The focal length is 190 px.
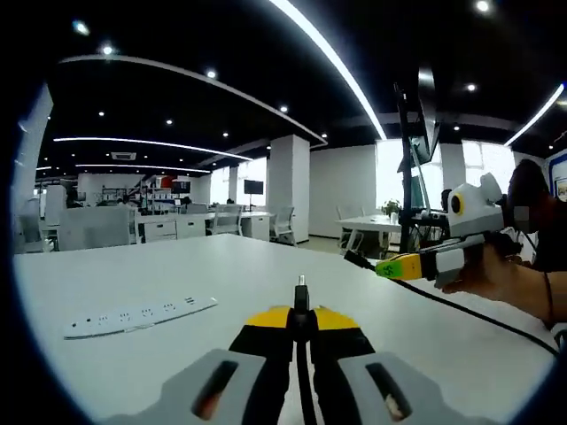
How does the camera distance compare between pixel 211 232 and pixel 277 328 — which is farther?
pixel 211 232

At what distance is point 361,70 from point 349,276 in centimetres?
277.7

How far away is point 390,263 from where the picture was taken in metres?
0.175

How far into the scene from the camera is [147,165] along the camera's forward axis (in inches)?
167.99

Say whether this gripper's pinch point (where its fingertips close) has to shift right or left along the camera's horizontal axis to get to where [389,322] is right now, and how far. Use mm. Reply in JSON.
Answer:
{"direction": "right", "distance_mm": 132}

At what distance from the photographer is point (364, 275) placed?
1.320 feet

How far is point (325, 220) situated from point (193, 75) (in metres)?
4.376

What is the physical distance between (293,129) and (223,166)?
2.758 m

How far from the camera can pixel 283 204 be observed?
13.651 feet

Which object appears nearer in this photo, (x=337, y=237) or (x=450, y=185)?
(x=450, y=185)

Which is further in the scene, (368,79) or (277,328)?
(368,79)

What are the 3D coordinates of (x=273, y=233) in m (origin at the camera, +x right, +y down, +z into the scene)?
(-0.430, 0.270, 3.189)

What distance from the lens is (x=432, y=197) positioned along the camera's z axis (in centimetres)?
337.7

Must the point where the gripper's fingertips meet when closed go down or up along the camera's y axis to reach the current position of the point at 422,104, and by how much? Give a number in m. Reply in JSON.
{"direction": "up", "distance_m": 0.370}

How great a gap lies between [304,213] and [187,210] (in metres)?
2.604

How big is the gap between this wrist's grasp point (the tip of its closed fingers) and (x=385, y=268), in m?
0.109

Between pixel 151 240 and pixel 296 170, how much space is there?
324.5 centimetres

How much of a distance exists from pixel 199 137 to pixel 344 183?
392.2 centimetres

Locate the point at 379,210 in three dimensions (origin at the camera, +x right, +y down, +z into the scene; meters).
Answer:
(1.948, -0.175, 4.189)

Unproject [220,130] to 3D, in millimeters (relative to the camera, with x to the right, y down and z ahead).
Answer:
(-1839, -2046, 3778)

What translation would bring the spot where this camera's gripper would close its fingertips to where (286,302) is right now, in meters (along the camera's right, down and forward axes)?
(-0.017, 0.091, 0.165)

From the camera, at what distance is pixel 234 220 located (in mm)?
2472

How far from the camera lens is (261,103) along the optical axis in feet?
8.611

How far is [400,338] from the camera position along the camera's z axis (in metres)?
0.173

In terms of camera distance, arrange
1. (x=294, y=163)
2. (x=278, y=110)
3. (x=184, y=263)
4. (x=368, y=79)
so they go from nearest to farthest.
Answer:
(x=184, y=263)
(x=368, y=79)
(x=278, y=110)
(x=294, y=163)

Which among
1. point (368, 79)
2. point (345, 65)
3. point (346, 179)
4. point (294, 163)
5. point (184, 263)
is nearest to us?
point (184, 263)

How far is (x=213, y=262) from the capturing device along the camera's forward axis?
46.8 cm
